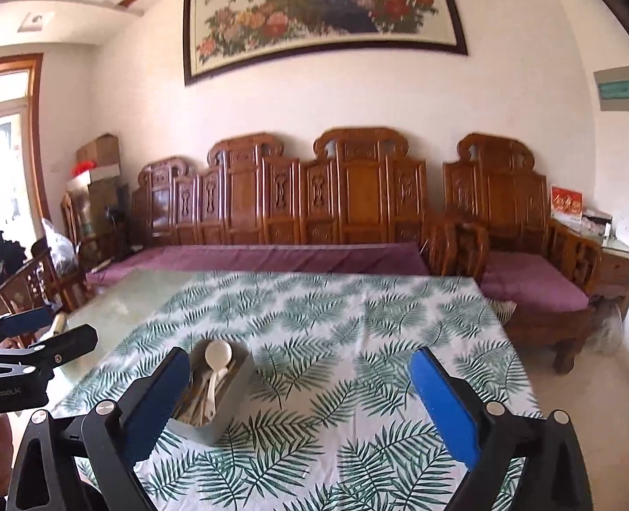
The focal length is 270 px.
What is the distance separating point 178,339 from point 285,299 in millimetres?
313

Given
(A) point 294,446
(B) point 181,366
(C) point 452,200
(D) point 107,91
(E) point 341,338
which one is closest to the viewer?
(B) point 181,366

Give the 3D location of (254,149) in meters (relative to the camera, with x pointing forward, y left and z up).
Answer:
(1.520, 0.350, 0.643)

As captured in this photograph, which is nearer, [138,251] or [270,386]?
[270,386]

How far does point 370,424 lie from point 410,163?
131.1cm

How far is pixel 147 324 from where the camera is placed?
649 millimetres

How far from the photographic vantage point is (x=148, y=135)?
1.668 metres

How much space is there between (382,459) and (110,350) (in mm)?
673

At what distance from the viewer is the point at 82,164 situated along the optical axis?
149.5 cm

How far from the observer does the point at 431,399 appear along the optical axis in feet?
0.302

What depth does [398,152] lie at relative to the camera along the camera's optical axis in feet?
4.406

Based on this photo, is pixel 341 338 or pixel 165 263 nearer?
pixel 341 338

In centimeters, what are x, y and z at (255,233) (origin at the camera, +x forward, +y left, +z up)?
(159.9, 35.0, 13.1)

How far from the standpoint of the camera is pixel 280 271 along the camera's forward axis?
1196 mm

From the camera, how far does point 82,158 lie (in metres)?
1.577

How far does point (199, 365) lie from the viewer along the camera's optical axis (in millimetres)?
475

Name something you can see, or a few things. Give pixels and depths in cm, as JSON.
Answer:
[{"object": "tray", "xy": [199, 429], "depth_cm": 30.8}]

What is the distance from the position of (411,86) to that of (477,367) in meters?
1.432
